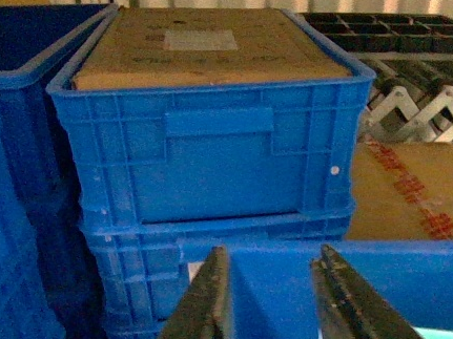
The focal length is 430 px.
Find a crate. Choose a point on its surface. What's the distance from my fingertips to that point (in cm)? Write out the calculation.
Where the fingertips would meet: pixel (271, 265), depth ≈ 10.0 cm
Crate: pixel (248, 149), depth ≈ 45.4 cm
Ahead = object depth - fingertip depth = 45.4 - 10.0 = 35.4 cm
Right of the fingertips ≈ 0.7 cm
Down from the fingertips ≈ -4.4 cm
Total distance = √(ahead² + right² + down²) = √(35.4² + 0.7² + (-4.4)²) = 35.7 cm
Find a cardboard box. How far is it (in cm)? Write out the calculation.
Position in the image: (152, 48)
Opposite edges: (94, 49), (313, 43)
Size in the image = √((313 - 94)² + (49 - 43)²) = 219 px
Actual size ≈ 29.3 cm
Distance from the camera = focal length × actual size / size in the image = 430 × 29.3 / 219 = 57.5 cm
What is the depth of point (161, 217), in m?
0.479
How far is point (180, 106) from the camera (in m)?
0.421
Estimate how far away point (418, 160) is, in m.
0.903
